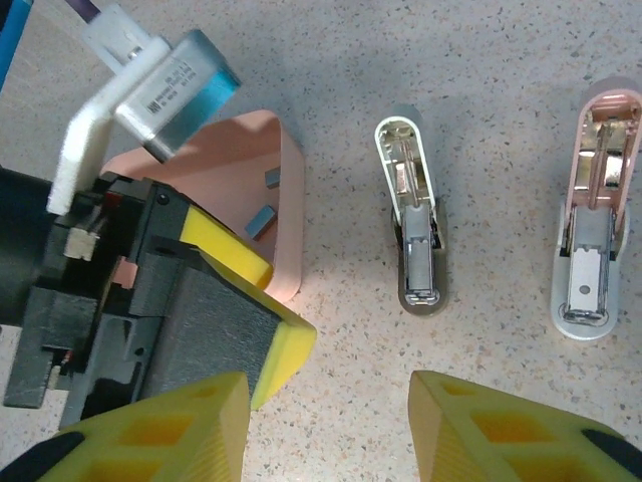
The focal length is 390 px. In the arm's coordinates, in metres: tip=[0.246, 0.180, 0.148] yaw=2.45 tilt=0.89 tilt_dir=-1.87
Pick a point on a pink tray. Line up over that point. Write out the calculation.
Pink tray: pixel (289, 191)
Going straight down, the gripper lands at: (438, 386)
Gap right in the image ≈ -0.078 m
Gap up in the image ≈ 0.121 m
Image right, in the arm's axes = (cos(yaw), sin(yaw)) = (cos(2.45), sin(2.45)) = (-0.770, 0.638)
Image up, in the arm's axes = (-sin(yaw), cos(yaw)) = (-0.638, -0.770)
Move = gap right × image right + gap up × image up = -0.078 × (-0.770, 0.638) + 0.121 × (-0.638, -0.770) = (-0.017, -0.143) m
Goal = tip + move = (0.246, 0.180) + (-0.017, -0.143) = (0.229, 0.037) m
Distance to move = √((-0.017)² + (-0.143)²) = 0.144 m
Lined up to begin with (within 0.02 m)? 0.144 ≥ 0.02, so no
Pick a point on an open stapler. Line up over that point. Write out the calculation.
Open stapler: pixel (416, 216)
Going straight down, the gripper lands at: (438, 386)
Gap right in the image ≈ 0.003 m
Gap up in the image ≈ 0.088 m
Image right, in the arm's axes = (cos(yaw), sin(yaw)) = (cos(2.45), sin(2.45)) = (-0.770, 0.638)
Image up, in the arm's axes = (-sin(yaw), cos(yaw)) = (-0.638, -0.770)
Move = gap right × image right + gap up × image up = 0.003 × (-0.770, 0.638) + 0.088 × (-0.638, -0.770) = (-0.058, -0.066) m
Goal = tip + move = (0.246, 0.180) + (-0.058, -0.066) = (0.188, 0.114) m
Distance to move = √((-0.058)² + (-0.066)²) = 0.088 m
Lined up to begin with (within 0.02 m)? 0.088 ≥ 0.02, so no
